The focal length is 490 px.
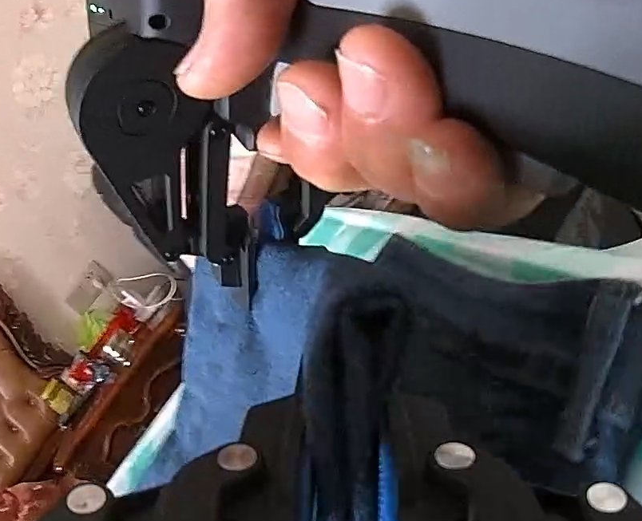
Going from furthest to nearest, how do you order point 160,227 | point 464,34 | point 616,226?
point 616,226, point 160,227, point 464,34

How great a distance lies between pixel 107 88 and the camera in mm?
123

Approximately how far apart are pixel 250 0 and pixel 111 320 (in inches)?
52.71

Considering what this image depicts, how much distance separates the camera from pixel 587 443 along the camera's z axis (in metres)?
0.124

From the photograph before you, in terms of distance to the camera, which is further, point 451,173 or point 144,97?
point 144,97

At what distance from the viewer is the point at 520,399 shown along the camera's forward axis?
0.146m

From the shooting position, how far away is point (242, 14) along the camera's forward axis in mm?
91

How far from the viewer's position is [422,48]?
7.5 centimetres

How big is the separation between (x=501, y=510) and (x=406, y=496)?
17 millimetres

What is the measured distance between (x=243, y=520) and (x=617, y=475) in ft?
0.360

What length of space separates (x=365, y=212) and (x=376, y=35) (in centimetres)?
36.4

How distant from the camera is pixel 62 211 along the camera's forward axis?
4.600 ft

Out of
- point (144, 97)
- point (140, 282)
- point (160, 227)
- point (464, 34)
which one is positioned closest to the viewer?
point (464, 34)

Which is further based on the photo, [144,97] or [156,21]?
[144,97]

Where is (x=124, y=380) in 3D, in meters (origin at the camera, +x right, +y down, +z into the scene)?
(-0.476, 0.290, 1.096)

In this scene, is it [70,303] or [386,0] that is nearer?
[386,0]

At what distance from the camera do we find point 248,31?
9.3cm

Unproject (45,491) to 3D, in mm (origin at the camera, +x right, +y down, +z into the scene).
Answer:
(-768, 643, 1095)

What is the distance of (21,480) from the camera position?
1321mm

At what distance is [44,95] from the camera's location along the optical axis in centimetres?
132.7

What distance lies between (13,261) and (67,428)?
564 mm

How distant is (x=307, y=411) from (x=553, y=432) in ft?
0.277

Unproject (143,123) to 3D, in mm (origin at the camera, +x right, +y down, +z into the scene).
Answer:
(-54, -41, 138)
